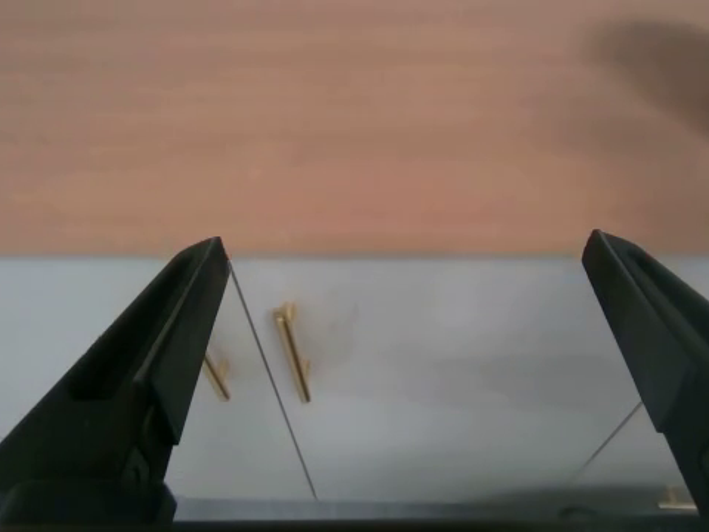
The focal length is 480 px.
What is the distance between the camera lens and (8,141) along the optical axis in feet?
1.344

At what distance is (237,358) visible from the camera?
0.478 meters

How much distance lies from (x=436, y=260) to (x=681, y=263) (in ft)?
0.548

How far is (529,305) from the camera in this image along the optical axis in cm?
39.2

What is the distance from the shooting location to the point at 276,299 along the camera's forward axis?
1.285 feet

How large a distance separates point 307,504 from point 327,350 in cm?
68.7

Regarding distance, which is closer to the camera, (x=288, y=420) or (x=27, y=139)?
(x=27, y=139)

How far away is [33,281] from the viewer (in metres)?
0.370

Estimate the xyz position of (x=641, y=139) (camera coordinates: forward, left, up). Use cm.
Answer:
(39.2, -24.3, 10.7)

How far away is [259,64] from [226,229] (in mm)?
245

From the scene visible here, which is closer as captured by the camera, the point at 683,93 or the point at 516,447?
the point at 683,93

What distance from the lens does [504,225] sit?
327 mm

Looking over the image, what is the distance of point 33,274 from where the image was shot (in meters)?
0.360

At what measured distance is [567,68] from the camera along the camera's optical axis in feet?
1.583

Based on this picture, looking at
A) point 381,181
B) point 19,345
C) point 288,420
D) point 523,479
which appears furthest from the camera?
point 523,479

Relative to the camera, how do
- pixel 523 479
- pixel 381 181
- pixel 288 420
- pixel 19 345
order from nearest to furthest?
pixel 381 181 < pixel 19 345 < pixel 288 420 < pixel 523 479

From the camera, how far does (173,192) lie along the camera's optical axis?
0.357 m

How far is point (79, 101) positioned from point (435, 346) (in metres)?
0.402

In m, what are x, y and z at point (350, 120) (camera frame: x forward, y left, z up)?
(0.417, 0.002, 0.126)

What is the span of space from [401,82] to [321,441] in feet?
1.583

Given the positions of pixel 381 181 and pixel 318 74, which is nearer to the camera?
pixel 381 181

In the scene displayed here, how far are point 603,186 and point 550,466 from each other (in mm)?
563

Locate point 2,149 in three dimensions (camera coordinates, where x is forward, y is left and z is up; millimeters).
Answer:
(402, 289, 95)
